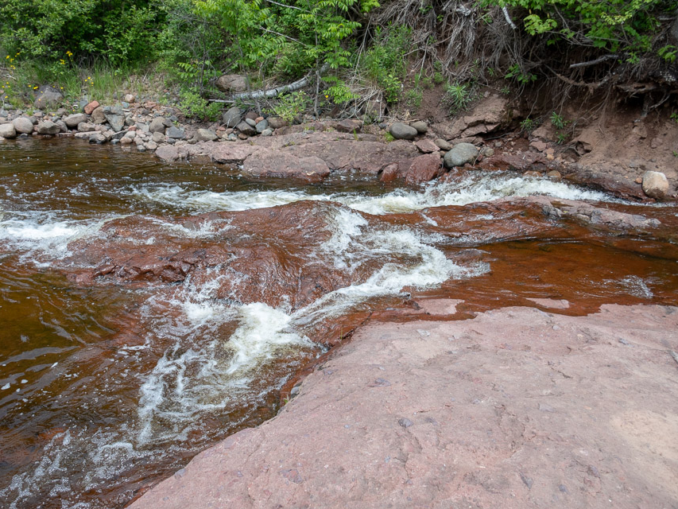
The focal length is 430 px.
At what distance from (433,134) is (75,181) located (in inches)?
276

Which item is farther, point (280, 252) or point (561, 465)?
point (280, 252)

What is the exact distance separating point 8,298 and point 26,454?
6.30ft

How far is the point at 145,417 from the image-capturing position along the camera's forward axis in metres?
2.75

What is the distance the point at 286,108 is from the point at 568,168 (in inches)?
238

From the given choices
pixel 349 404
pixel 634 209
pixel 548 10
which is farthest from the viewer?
pixel 548 10

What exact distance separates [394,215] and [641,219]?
10.8ft

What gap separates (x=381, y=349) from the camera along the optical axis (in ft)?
9.71

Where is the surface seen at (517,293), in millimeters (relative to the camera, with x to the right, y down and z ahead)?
(1675, 369, 4028)

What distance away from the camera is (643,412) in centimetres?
210

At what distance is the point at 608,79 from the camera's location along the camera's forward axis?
7598 mm

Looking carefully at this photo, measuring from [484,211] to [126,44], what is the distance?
37.6 feet

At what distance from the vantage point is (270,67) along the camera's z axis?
11254mm

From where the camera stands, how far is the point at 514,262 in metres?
4.70

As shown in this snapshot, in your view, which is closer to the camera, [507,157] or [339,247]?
[339,247]

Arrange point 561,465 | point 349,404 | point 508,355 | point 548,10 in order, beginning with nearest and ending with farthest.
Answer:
point 561,465 → point 349,404 → point 508,355 → point 548,10

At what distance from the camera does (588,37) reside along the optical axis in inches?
287

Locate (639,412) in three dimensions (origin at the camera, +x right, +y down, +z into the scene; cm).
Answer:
(147, 77, 210)

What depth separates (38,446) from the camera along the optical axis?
8.23 ft

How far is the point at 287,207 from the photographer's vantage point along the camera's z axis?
18.4 ft

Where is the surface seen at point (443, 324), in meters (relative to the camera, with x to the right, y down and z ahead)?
(0.81, 0.54, 3.31)

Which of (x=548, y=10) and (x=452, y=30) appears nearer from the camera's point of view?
(x=548, y=10)

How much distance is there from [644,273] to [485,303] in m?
1.97
